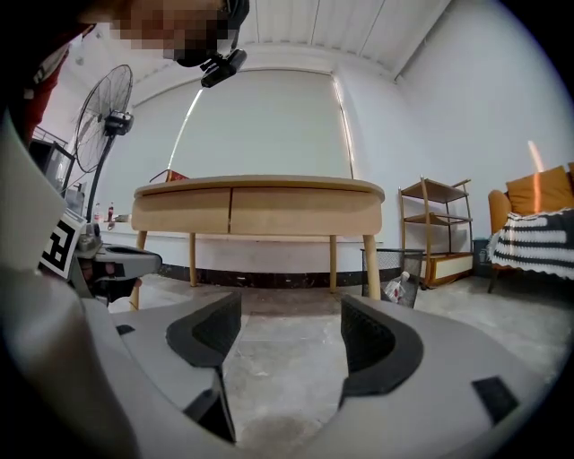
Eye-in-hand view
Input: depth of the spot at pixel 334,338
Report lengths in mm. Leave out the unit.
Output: 331
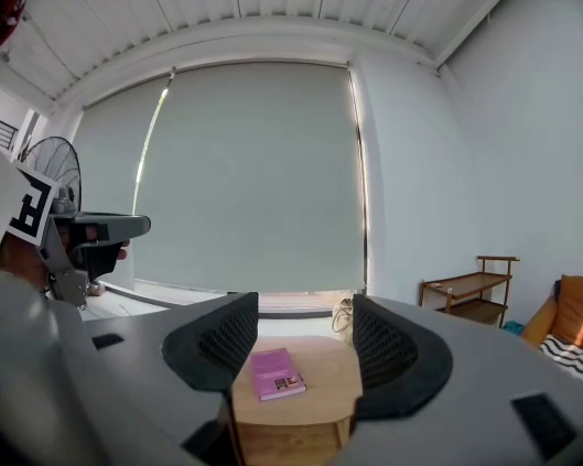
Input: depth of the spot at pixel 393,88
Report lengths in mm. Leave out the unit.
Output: 887
